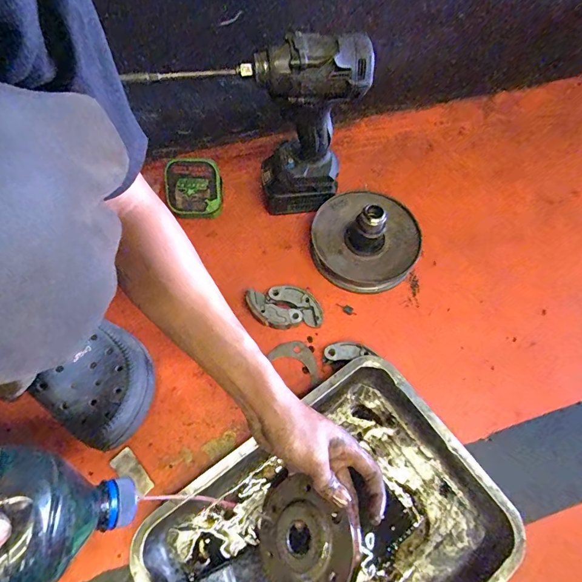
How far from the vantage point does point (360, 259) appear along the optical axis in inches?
21.77

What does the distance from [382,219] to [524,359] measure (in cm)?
27.8

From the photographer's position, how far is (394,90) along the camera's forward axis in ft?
1.958

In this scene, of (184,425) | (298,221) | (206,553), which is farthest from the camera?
(298,221)

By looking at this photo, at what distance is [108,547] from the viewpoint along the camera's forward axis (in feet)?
1.357

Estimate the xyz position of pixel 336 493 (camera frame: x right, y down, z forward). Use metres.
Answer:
(0.043, 0.190, 0.352)

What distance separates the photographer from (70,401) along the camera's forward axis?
16.82 inches

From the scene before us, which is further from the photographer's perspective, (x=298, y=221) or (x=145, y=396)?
(x=298, y=221)

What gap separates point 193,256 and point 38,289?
0.826 feet

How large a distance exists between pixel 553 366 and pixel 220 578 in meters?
0.489

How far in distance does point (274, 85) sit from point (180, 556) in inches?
20.63

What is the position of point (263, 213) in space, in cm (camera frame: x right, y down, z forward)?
(-4.6, -12.9, 62.2)

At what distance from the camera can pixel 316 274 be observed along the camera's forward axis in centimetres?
56.7

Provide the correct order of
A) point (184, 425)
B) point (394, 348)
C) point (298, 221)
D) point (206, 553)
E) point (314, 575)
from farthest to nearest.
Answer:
point (298, 221) → point (394, 348) → point (184, 425) → point (206, 553) → point (314, 575)

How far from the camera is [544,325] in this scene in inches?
21.34

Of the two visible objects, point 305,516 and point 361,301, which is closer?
point 305,516

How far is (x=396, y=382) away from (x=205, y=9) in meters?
0.515

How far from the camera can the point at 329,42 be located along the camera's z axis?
0.396 metres

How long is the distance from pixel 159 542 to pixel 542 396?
1.634ft

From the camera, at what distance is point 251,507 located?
42.5 centimetres

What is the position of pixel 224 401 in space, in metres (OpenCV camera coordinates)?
(-0.085, 0.142, 0.481)

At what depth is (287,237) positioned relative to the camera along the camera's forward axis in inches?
23.20
